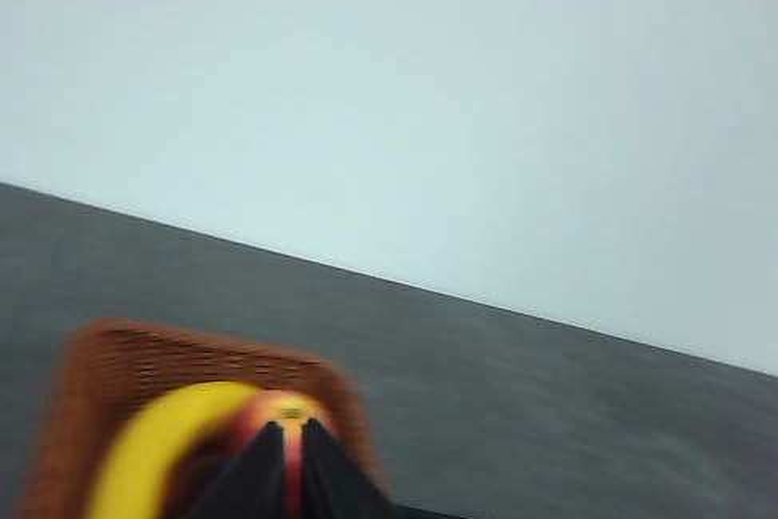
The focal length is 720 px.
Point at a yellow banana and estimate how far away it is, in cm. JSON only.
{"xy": [182, 417], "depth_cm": 44.2}
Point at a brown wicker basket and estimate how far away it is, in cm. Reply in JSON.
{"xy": [123, 363], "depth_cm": 48.6}
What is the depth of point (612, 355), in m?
0.850
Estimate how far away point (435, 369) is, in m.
0.694
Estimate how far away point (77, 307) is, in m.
0.601
